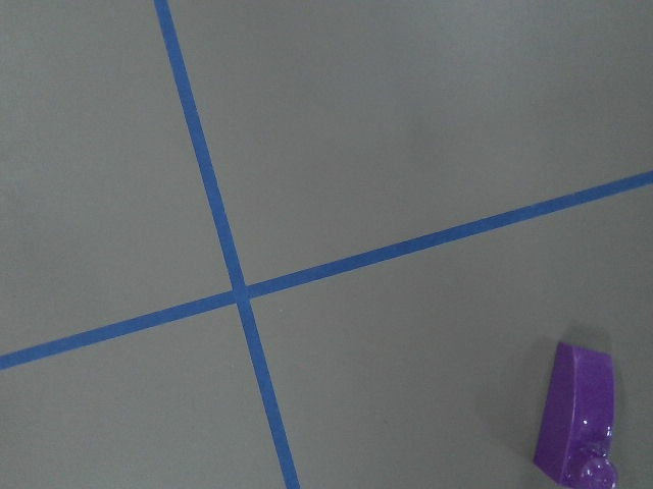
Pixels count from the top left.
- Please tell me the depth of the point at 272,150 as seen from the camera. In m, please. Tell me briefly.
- Roughly 0.358 metres.
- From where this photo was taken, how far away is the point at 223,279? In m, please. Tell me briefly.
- Maybe 0.353 metres.
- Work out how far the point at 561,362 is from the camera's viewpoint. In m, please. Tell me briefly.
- Estimated at 0.355 metres.
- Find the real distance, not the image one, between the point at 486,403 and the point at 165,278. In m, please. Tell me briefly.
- Somewhere around 0.259 metres.
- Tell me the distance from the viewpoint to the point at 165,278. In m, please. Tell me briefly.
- About 0.350 metres from the camera.
